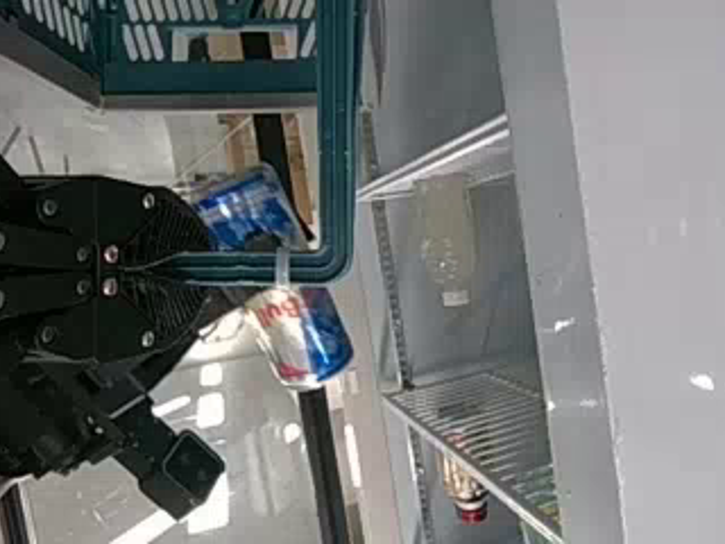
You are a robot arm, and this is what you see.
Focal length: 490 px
The range from the camera to the point at <680, 205> is 20.6 centimetres.
Measured point to point, the point at <397, 384> and the point at <633, 103> are 54.3 centimetres apart.
The distance separating the point at <680, 205> and the point at <583, 125> is roughly 5.6 centimetres.
Along the camera's viewing axis, the point at <397, 384> is 69.0 centimetres out.
From the lens, the point at <560, 132> is about 20.1 centimetres away.
Taking depth into account, the point at <411, 486> and the point at <560, 132> are 63.3 centimetres apart.
Of the point at <583, 125> and the point at <411, 486>, the more remote from the camera is the point at <411, 486>.
